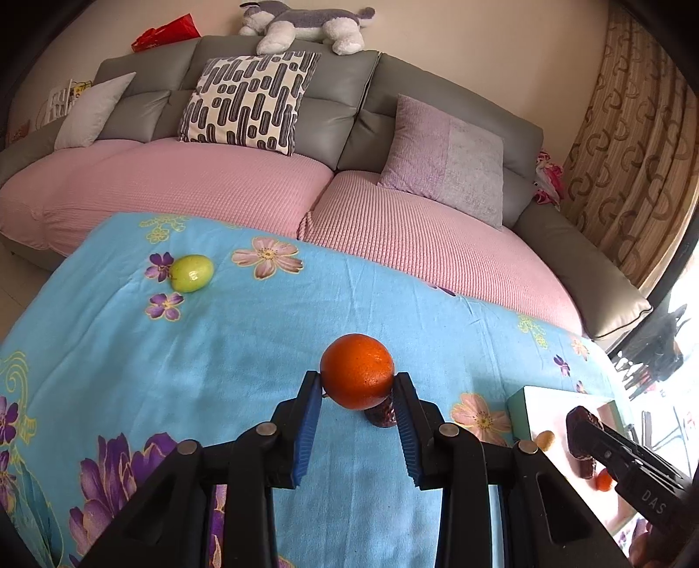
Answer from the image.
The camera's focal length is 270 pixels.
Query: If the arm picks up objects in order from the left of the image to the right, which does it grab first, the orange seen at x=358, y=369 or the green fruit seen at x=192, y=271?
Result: The green fruit
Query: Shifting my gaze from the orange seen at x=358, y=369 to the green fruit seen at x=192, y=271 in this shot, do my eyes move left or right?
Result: Left
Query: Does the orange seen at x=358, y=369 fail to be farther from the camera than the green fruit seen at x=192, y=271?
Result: Yes
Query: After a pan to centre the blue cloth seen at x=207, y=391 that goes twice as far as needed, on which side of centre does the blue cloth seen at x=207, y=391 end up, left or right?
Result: Right
